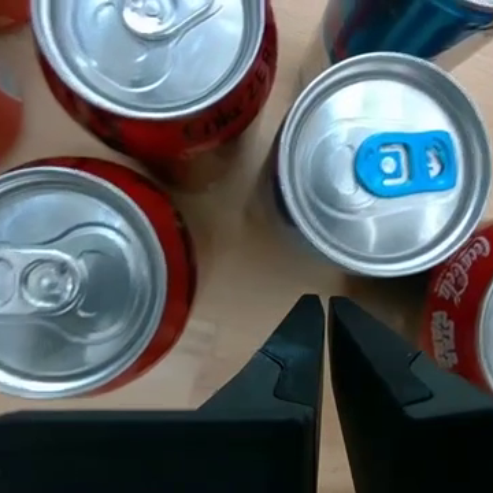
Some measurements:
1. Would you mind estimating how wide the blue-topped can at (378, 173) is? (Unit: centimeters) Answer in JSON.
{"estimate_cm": 5}
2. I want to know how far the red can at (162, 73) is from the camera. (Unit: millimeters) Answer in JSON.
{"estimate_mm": 106}
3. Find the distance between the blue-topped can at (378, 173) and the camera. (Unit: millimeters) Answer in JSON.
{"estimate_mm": 104}
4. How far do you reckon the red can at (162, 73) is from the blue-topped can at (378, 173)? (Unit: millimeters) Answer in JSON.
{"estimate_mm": 57}
